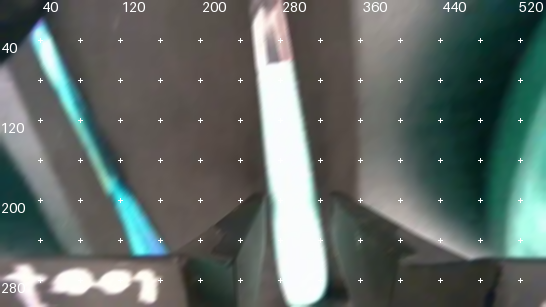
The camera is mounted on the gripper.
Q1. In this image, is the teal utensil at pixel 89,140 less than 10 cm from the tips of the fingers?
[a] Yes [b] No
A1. [a] Yes

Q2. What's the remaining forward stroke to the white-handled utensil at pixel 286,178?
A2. 0.8 cm

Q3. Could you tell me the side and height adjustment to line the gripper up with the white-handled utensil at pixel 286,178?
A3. 0.6 cm left, 0.8 cm up

